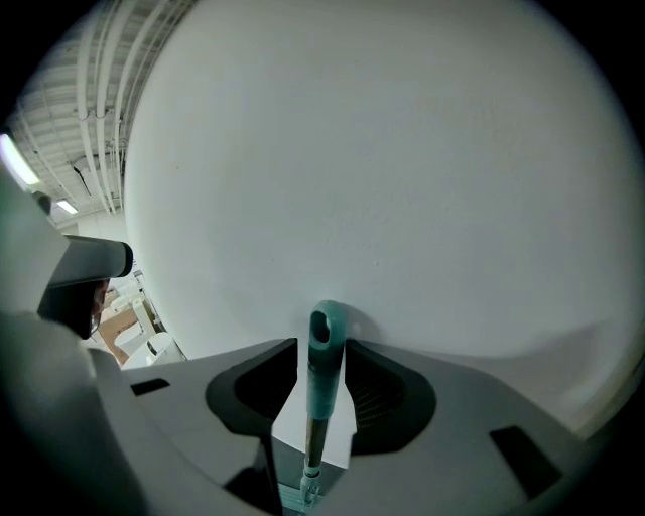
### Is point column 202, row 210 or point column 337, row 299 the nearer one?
Point column 337, row 299.

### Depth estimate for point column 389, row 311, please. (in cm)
About 7.8 cm.

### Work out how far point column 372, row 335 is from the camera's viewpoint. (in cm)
About 8.5 cm.

